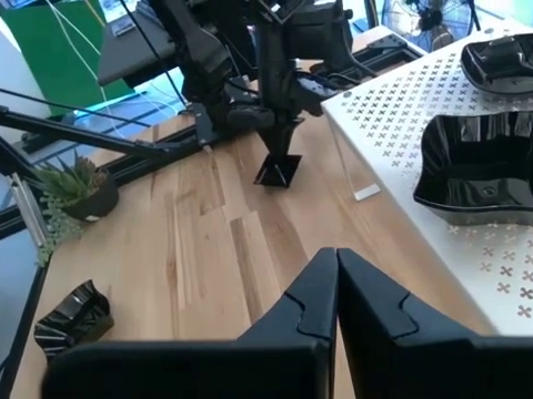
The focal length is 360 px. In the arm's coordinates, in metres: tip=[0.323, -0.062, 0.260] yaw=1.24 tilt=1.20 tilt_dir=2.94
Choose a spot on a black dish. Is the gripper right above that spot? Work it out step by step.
Black dish: at (502, 176)
Spot straight below the gripper: (397, 390)
Error right in the picture ≈ 0.097 m
Error up in the picture ≈ 0.127 m
Picture right, in the arm's axes = (cos(yaw), sin(yaw)) = (cos(1.24), sin(1.24)) = (0.325, 0.946)
Picture up, in the arm's axes = (-sin(yaw), cos(yaw)) = (-0.946, 0.325)
Move = error right · picture right + error up · picture up = 0.097 · (0.325, 0.946) + 0.127 · (-0.946, 0.325) = (-0.089, 0.133) m
Target = tip + move = (0.323, -0.062) + (-0.089, 0.133) = (0.234, 0.071) m
Length of the move = √((-0.089)² + 0.133²) = 0.160 m
Lined up (within 0.02 m)? 0.160 ≥ 0.02, so no
